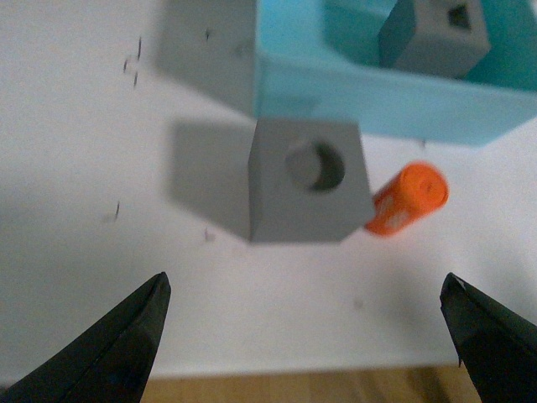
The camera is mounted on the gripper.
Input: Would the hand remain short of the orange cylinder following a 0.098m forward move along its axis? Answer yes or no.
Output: yes
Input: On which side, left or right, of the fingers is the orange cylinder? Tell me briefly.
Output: The orange cylinder lies to the gripper's right.
